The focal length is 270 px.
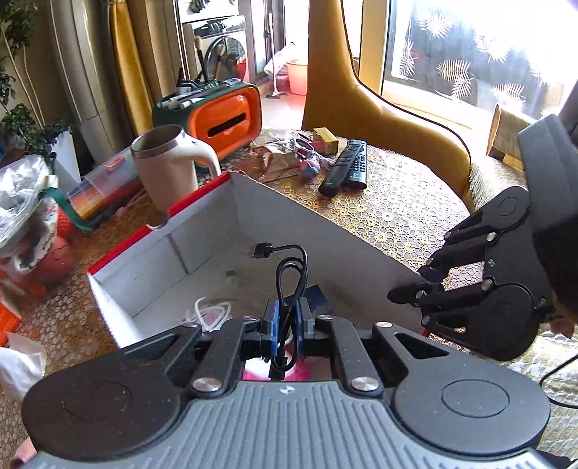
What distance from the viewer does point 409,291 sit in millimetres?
211

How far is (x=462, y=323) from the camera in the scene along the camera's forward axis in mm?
134

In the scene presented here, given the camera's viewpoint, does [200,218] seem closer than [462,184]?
Yes

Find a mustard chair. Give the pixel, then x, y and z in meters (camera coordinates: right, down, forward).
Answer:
(361, 104), at (0.248, -0.452, 0.796)

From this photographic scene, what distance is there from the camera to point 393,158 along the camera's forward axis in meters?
0.529

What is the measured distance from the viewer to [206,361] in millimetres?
68

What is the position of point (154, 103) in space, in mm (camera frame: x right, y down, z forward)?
(-803, -835, 1355)

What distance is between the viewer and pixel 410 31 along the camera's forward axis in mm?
1586

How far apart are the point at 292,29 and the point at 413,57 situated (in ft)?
4.180

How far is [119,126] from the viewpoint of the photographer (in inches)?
51.97

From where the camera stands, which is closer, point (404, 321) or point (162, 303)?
point (404, 321)

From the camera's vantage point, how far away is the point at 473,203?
69.4 centimetres

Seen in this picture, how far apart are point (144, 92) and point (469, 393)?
1.742m

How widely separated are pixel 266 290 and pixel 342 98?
2.481 feet

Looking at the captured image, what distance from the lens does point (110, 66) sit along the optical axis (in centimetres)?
104.0

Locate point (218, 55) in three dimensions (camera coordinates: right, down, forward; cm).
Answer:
(-48.4, -130.3, 154.2)

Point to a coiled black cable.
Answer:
(289, 267)

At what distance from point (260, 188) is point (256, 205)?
2.9cm

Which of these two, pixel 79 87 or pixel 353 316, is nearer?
pixel 353 316
